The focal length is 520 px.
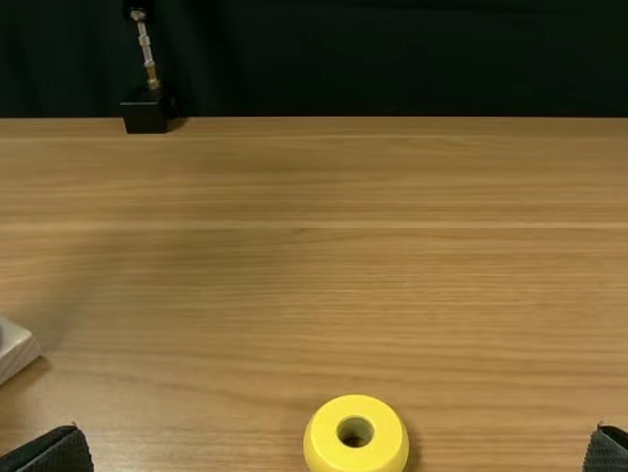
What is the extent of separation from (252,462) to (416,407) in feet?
0.294

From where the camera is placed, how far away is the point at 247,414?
269mm

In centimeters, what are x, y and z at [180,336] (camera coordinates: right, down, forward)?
(-8.2, 6.2, 32.0)

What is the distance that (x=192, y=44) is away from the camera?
2.282ft

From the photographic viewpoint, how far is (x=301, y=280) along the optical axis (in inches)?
14.20

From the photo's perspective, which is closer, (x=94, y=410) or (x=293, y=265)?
(x=94, y=410)

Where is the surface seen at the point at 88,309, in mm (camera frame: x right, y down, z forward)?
(-150, 49, 344)

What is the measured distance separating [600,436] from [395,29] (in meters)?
0.641

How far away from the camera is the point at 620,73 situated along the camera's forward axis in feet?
2.116

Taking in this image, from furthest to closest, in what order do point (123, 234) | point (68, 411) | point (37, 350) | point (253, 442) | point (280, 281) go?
point (123, 234) > point (280, 281) > point (37, 350) > point (68, 411) > point (253, 442)

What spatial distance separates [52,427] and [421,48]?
58.7 cm

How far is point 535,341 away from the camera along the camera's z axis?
0.303 metres

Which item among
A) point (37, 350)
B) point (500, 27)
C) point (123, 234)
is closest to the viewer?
point (37, 350)

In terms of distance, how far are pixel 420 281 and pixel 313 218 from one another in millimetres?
115

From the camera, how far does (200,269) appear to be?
37.6 cm

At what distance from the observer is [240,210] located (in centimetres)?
44.3

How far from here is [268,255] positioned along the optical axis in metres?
0.387

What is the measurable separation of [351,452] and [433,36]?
0.567 m

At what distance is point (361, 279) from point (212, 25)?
0.468 metres

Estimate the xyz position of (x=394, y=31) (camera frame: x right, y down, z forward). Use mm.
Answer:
(101, -256, 655)

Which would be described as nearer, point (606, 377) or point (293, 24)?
point (606, 377)

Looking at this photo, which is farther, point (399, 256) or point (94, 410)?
point (399, 256)

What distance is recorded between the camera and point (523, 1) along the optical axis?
2.032 feet
